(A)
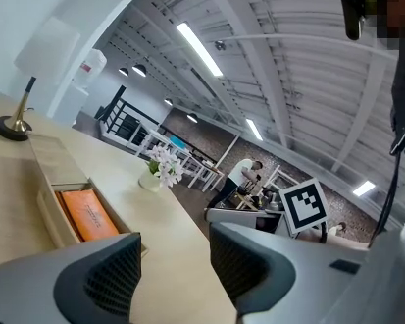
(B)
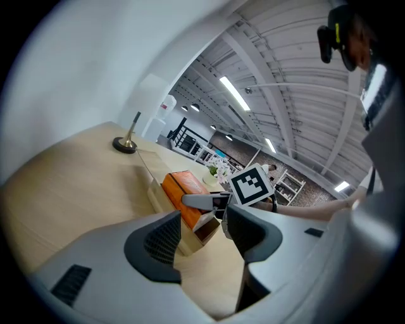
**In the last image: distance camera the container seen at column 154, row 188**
0.26 m

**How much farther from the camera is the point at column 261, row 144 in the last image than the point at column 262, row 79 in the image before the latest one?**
2.01 m

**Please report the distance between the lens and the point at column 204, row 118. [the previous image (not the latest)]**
5.17 m

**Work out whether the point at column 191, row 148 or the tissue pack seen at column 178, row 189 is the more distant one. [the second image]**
The point at column 191, row 148

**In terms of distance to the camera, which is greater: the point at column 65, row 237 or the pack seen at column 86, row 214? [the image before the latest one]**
The pack seen at column 86, row 214

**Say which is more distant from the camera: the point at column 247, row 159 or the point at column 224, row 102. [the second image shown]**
The point at column 247, row 159

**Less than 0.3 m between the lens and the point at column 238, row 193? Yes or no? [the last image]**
Yes

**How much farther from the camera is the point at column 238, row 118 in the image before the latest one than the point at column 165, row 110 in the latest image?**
3.39 m

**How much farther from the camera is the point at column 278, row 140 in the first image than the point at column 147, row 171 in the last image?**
4.40 m

